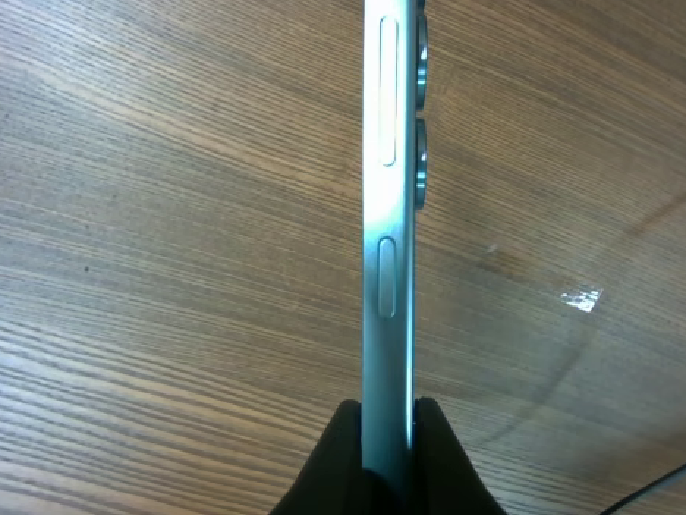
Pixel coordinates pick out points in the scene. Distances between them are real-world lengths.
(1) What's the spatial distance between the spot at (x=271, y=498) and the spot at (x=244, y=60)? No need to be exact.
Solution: About 0.27 m apart.
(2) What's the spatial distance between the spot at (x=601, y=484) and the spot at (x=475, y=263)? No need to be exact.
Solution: About 0.21 m apart.
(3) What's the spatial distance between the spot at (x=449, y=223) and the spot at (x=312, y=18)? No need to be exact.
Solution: About 0.14 m apart.
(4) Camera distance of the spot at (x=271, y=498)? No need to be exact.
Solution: Depth: 0.31 m.
